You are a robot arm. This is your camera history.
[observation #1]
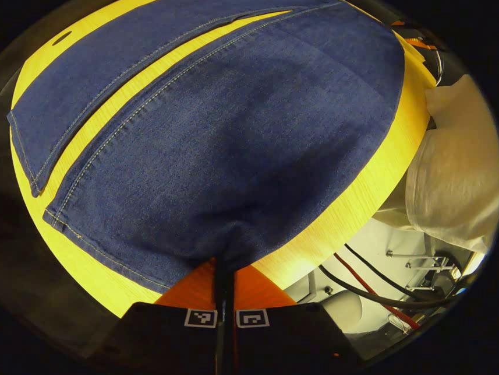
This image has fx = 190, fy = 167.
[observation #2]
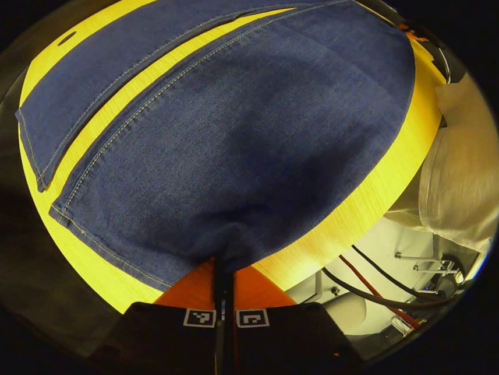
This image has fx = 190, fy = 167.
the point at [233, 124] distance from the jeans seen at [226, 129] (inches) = 0.2
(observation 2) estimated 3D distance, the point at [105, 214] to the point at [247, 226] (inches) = 4.6
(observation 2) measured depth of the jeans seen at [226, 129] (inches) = 4.8
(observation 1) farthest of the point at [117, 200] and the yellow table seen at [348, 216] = yellow table seen at [348, 216]
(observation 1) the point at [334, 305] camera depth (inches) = 15.1
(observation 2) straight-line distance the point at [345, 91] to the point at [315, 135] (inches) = 2.4
